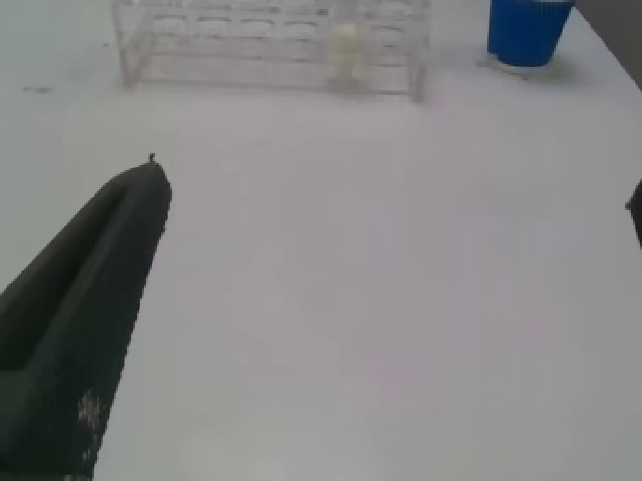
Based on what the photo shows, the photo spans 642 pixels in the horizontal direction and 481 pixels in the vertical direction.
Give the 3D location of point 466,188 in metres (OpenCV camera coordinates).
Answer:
(0.097, -0.035, 0.399)

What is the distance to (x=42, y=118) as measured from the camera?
0.45 meters

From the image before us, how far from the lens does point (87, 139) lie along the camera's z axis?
427mm

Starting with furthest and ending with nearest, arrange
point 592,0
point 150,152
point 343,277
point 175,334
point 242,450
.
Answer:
point 592,0
point 150,152
point 343,277
point 175,334
point 242,450

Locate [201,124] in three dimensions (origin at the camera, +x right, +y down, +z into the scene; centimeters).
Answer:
(-8.7, -8.5, 44.6)

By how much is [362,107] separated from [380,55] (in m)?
0.05

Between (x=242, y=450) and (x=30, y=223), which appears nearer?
(x=242, y=450)

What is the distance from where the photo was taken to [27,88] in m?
0.47

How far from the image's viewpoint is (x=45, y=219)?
1.199 ft

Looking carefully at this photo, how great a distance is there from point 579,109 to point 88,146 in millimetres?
377

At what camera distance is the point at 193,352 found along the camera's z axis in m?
0.30

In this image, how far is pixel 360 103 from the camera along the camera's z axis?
0.47m

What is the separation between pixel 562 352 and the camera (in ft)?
1.00

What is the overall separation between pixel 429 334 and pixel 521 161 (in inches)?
6.92

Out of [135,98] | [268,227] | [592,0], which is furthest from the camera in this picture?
[592,0]

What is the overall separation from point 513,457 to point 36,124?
0.38 meters

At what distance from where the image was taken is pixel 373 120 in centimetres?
45.6

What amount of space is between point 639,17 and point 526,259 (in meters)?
1.48

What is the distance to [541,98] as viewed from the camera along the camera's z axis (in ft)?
1.62

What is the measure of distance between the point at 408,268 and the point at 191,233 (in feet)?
0.42

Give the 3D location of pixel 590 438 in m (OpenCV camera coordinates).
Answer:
(0.121, 0.089, 0.270)

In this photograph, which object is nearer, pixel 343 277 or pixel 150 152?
pixel 343 277

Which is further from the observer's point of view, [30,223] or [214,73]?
[214,73]
